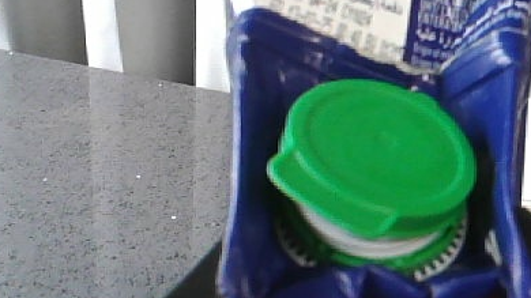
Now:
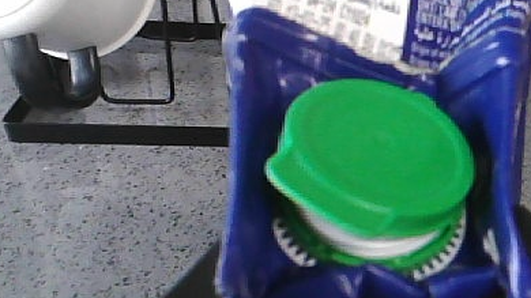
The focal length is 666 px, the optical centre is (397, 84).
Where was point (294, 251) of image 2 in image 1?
moved
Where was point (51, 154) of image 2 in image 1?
out of view
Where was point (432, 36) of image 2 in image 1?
moved
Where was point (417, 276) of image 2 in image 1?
moved
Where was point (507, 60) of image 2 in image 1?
moved
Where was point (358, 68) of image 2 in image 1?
moved
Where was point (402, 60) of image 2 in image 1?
moved
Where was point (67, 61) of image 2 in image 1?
out of view
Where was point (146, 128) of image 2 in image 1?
out of view
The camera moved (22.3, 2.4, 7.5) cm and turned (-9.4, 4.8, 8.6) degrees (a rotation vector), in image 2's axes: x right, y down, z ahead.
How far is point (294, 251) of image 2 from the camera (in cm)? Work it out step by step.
In image 1: it moved, so can't triangulate
Depth ≈ 9.3 cm
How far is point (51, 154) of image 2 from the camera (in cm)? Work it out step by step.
In image 1: out of view, so can't triangulate
Depth ≈ 38.5 cm
